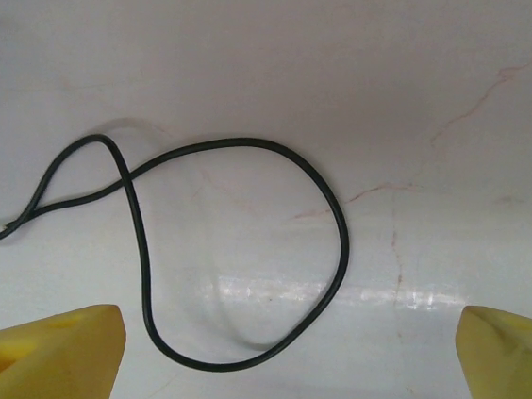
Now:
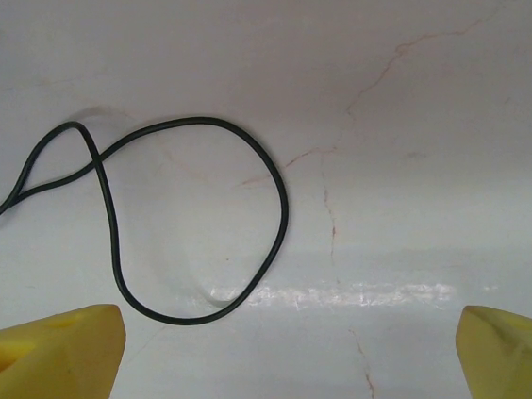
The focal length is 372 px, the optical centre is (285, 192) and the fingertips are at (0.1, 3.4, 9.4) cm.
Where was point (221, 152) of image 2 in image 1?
[272, 180]
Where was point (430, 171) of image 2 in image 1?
[526, 219]
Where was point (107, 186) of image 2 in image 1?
[137, 207]
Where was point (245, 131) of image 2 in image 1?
[304, 159]
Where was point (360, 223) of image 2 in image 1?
[433, 271]
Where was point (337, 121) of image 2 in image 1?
[416, 153]
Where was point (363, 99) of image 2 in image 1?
[452, 130]
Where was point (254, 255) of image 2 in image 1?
[303, 297]
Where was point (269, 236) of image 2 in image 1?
[322, 277]
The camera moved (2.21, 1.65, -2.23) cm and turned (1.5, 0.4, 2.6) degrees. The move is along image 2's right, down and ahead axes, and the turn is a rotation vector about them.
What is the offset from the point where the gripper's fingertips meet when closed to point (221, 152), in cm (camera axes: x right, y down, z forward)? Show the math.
In image 1: (272, 180)
Lens distortion: small
Corrected for the turn = (272, 180) rotated by (-1.5, -0.4, -2.6) degrees = (269, 190)
Disparity in x = 269 - 221 = 48 px
Pixels from centre = 269 - 285 = -16 px
Depth = (focal length * move right - pixels from centre * move ahead) / disparity = (372 * 2.21 - (-16) * (-2.23)) / 48 = (822.12 - 35.68) / 48 = 786.44 / 48 = 16.4 cm
Right of the camera = (x - centre x) * depth / focal length = (221 - 285) * 16.4 / 372 = -2.8 cm
Down from the camera = (y - centre y) * depth / focal length = (152 - 192) * 16.4 / 372 = -1.8 cm
From the fingertips = (right, down, depth) - fingertips = (-2.8, -1.8, 16.4) - (0.1, 3.4, 9.4) = (-2.9, -5.2, 7.0) cm
Between the fingers? no
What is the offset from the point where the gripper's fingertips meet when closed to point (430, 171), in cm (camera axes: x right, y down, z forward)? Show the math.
In image 1: (526, 219)
Lens distortion: small
Corrected for the turn = (526, 219) rotated by (-1.5, -0.4, -2.6) degrees = (524, 218)
Disparity in x = 524 - 430 = 94 px
Pixels from centre = 524 - 285 = 239 px
Depth = (focal length * move right - pixels from centre * move ahead) / disparity = (372 * 2.21 - 239 * (-2.23)) / 94 = (822.12 - (-532.97)) / 94 = 1355.09 / 94 = 14.4 cm
Right of the camera = (x - centre x) * depth / focal length = (430 - 285) * 14.4 / 372 = 5.6 cm
Down from the camera = (y - centre y) * depth / focal length = (171 - 192) * 14.4 / 372 = -0.8 cm
From the fingertips = (right, down, depth) - fingertips = (5.6, -0.8, 14.4) - (0.1, 3.4, 9.4) = (5.5, -4.2, 5.0) cm
Between the fingers? no
